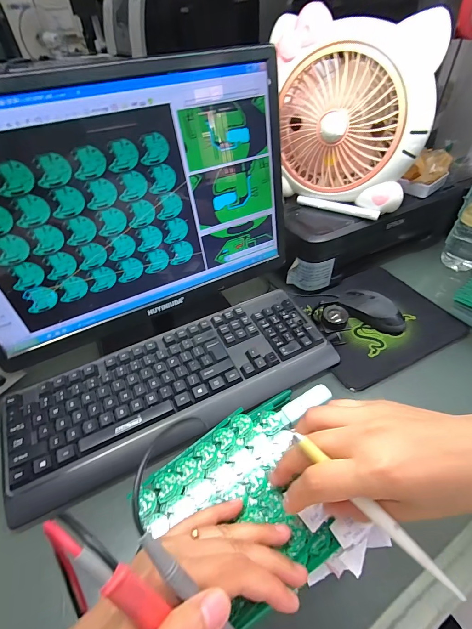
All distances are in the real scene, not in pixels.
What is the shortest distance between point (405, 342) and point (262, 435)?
0.325 meters

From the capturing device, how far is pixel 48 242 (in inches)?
13.99

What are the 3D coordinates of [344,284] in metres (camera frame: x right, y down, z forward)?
(0.209, -0.059, 0.589)

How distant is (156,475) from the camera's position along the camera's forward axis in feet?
0.889

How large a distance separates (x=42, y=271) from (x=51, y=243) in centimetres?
3.6

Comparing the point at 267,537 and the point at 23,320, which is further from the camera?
the point at 23,320

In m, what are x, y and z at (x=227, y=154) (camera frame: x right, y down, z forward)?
(-0.010, -0.209, 0.400)

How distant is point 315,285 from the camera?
554 millimetres

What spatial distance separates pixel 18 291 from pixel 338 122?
0.494 meters

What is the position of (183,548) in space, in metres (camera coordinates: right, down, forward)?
(-0.033, 0.148, 0.196)

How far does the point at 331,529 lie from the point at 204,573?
0.105m

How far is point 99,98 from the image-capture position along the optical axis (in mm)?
313

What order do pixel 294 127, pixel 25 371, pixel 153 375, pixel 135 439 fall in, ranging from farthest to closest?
pixel 294 127, pixel 25 371, pixel 153 375, pixel 135 439

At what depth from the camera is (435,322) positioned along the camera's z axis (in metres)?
0.509

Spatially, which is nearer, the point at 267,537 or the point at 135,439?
the point at 267,537

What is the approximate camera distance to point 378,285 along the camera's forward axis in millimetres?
578

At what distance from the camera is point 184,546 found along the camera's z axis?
199mm

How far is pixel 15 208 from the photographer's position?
12.89 inches

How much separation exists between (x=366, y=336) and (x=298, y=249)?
0.593 feet

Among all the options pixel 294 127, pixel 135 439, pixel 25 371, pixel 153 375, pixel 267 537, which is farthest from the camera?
pixel 294 127

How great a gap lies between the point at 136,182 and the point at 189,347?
0.742 feet

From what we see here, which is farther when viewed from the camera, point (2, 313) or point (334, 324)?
point (334, 324)

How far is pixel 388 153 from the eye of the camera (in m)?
0.465
